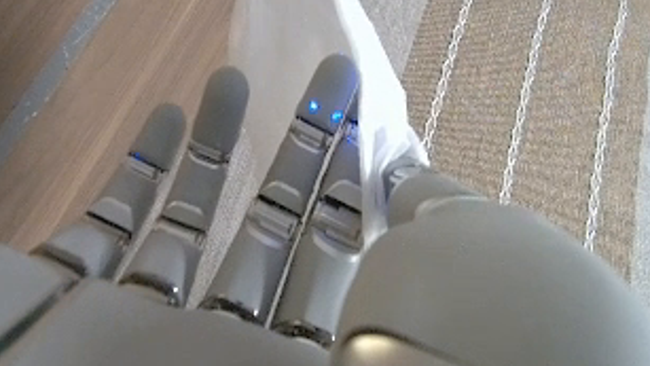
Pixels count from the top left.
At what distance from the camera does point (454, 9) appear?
69.2 cm.
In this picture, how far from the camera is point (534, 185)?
60.0 cm.
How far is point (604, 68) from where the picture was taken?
68.6 cm.
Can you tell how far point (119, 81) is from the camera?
34.7 cm.
